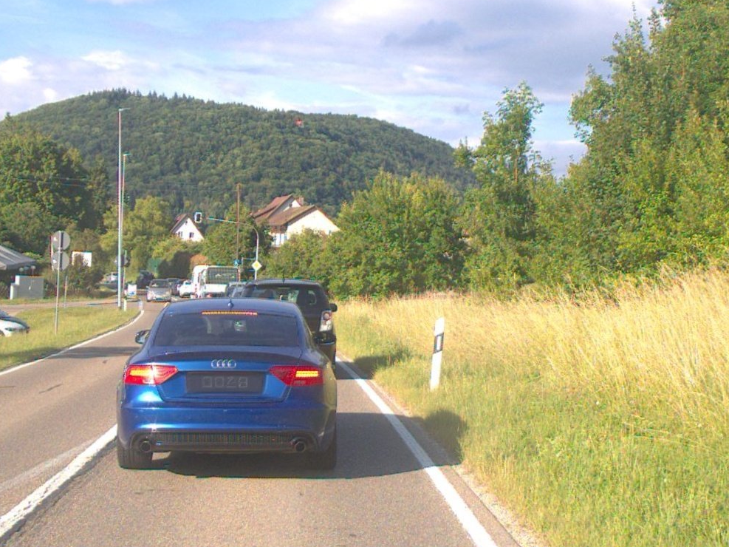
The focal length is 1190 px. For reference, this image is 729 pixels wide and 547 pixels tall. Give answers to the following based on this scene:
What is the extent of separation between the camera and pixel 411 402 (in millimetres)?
15335

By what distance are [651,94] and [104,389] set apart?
42.5 ft

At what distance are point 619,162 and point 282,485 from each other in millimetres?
14753

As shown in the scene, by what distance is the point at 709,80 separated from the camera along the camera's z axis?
83.7ft

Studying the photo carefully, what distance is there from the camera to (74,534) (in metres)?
7.30

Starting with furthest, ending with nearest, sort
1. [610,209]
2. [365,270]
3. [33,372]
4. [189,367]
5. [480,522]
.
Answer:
[365,270], [610,209], [33,372], [189,367], [480,522]

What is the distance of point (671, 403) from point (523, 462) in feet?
8.63

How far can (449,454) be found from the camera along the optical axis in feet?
36.7

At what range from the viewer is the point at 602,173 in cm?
2445

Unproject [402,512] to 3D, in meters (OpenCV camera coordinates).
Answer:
(0.27, 1.57, 8.21)

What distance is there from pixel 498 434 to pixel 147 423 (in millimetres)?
3646

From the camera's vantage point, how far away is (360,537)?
7397 millimetres

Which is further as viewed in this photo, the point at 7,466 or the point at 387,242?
the point at 387,242

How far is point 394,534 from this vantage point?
7405 mm

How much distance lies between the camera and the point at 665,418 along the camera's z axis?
11263 mm

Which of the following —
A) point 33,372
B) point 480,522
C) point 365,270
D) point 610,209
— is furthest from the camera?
point 365,270

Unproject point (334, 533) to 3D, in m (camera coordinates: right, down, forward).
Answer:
(-0.19, 1.55, 7.46)

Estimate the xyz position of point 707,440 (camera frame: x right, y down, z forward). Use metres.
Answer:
(2.72, 1.26, 9.51)

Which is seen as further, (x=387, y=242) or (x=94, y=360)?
(x=387, y=242)

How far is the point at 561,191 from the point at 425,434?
49.1ft

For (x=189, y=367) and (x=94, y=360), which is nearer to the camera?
(x=189, y=367)

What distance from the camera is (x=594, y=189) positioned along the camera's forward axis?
23.9 meters

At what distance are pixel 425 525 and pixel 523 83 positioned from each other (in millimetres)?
29332
